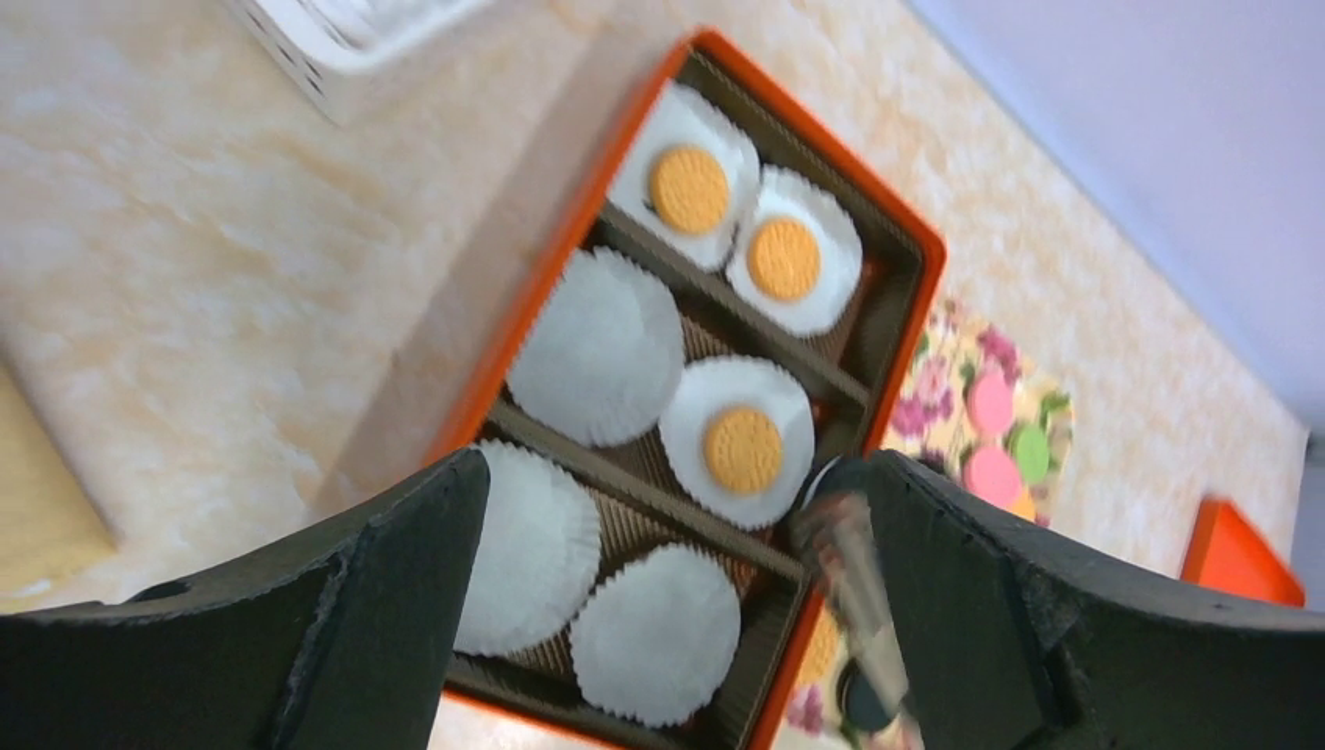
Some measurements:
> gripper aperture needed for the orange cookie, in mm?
The real-world width of the orange cookie is close to 47 mm.
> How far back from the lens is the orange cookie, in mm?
The estimated depth of the orange cookie from the camera is 368 mm.
